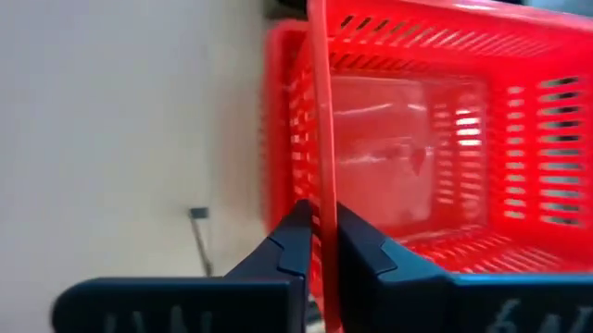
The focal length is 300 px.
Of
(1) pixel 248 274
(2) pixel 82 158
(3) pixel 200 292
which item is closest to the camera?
(3) pixel 200 292

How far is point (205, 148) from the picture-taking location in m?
0.31

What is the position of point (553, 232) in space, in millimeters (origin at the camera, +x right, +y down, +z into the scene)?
(175, 44, 203)

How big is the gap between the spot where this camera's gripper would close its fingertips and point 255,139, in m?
0.24

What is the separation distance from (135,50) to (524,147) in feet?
1.11

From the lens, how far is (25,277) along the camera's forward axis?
0.26 m

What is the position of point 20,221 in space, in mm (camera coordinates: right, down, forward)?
(-235, 46, 255)

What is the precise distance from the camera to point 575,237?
0.19 metres

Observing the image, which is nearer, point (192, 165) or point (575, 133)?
point (575, 133)

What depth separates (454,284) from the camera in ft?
0.12

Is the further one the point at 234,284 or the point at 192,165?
the point at 192,165

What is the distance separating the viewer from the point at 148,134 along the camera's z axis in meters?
0.29

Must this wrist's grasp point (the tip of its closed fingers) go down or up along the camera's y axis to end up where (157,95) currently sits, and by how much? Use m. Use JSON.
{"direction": "up", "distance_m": 0.088}

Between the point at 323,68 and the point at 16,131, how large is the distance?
29.0cm

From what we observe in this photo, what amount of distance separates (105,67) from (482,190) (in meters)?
0.34

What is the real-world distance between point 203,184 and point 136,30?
15.9 cm

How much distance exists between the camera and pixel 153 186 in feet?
0.97

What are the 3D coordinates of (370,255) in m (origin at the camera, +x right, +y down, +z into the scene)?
(0.017, 0.020, 0.067)

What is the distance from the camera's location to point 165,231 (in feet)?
0.99

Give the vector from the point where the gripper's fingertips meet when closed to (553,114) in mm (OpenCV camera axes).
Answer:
(166, -55, 95)

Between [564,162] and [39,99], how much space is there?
407mm

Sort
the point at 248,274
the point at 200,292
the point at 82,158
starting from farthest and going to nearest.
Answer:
the point at 82,158 > the point at 248,274 > the point at 200,292

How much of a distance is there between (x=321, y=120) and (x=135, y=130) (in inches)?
10.02

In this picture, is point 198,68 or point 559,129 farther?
point 198,68

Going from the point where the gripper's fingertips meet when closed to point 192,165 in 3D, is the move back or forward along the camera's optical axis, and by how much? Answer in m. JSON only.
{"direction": "forward", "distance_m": 0.199}

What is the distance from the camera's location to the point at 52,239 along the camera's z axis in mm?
264

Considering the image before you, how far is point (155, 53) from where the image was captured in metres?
0.29
